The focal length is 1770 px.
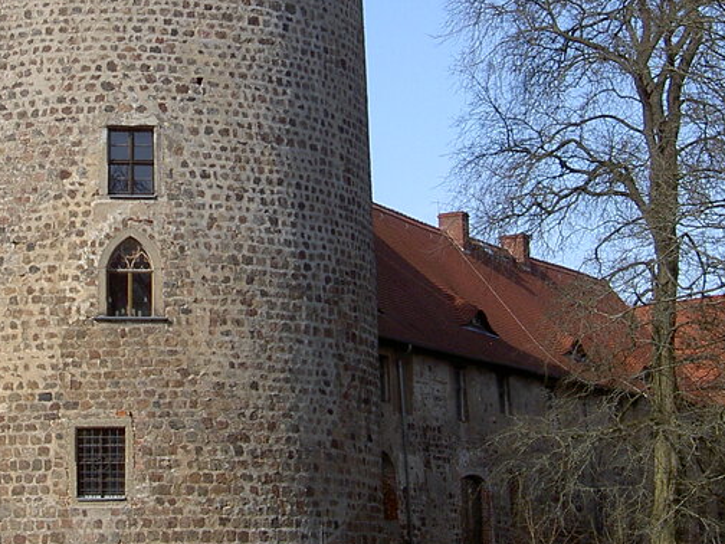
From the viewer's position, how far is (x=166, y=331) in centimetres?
2227

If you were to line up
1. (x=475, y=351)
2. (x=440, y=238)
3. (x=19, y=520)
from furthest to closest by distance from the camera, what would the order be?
(x=440, y=238), (x=475, y=351), (x=19, y=520)

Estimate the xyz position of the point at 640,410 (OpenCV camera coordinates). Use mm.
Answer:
(4875, 2422, 32047)

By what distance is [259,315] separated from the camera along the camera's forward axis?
2277cm

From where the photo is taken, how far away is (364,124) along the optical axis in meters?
25.2

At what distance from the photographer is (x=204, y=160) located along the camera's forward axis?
22.8m

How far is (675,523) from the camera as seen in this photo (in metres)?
24.5

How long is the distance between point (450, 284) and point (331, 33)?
1295 cm

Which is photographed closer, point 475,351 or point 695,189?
point 695,189

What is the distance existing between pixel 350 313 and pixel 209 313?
238 centimetres

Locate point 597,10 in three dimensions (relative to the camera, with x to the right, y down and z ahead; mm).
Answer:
(3335, -3716, 25385)

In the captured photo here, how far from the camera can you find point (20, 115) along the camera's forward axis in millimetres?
22722

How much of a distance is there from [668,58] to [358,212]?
187 inches

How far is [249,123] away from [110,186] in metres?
2.04

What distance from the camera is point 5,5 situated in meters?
23.0

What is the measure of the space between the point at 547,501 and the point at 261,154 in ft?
35.4

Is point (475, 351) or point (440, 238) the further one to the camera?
point (440, 238)

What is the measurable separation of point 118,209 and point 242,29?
297cm

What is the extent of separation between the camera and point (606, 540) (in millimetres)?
29289

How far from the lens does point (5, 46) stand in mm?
22948

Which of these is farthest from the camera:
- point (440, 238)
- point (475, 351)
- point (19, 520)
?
point (440, 238)

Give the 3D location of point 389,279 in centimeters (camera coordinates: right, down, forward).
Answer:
(49, 14, 3332)

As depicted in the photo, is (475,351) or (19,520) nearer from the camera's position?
(19,520)
